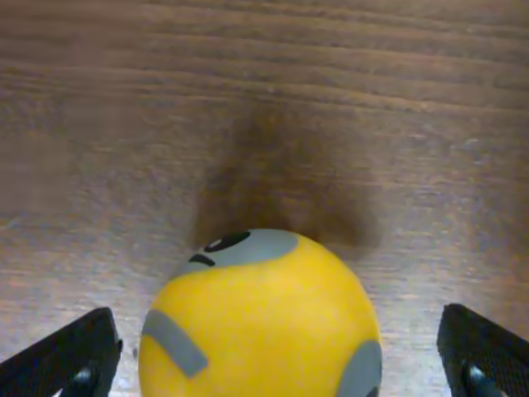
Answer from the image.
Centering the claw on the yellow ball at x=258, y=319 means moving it 0.4 cm left and 1.9 cm up.
